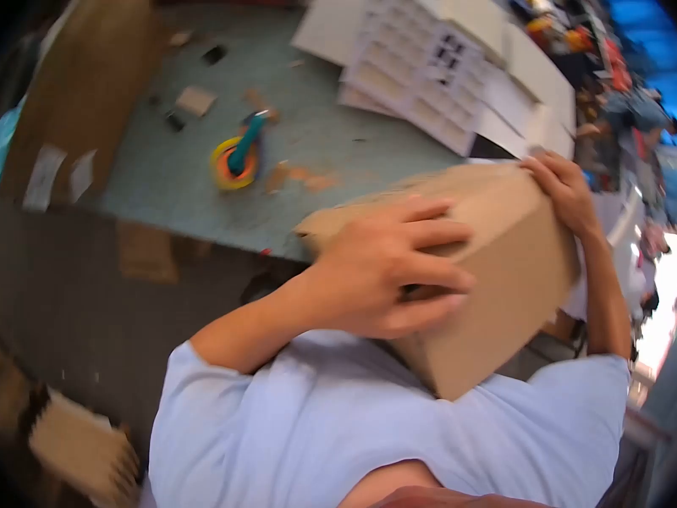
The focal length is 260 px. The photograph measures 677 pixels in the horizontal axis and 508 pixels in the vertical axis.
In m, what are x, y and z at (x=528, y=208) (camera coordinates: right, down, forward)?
(0.223, -0.054, 0.243)

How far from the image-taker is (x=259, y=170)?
1.860ft

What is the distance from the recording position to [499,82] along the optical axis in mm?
643

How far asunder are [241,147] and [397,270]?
18.33 inches

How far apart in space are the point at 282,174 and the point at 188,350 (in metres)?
0.45

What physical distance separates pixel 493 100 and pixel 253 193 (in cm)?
83.3

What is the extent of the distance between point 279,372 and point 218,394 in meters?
0.07

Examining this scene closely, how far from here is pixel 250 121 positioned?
477 mm

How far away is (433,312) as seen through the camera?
0.19 meters

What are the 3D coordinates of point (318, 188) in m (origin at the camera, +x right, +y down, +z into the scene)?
(-0.049, -0.160, 0.622)

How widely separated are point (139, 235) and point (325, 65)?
0.80 meters

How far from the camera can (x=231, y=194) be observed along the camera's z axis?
0.56 meters

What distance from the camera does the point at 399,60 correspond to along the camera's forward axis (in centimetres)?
50.7

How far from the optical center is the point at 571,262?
0.27 m

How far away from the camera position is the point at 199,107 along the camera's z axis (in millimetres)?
471

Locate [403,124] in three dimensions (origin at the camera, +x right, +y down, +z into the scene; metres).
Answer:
(0.171, -0.345, 0.614)

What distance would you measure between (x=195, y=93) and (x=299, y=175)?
0.35 m

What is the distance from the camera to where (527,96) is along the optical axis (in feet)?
2.23
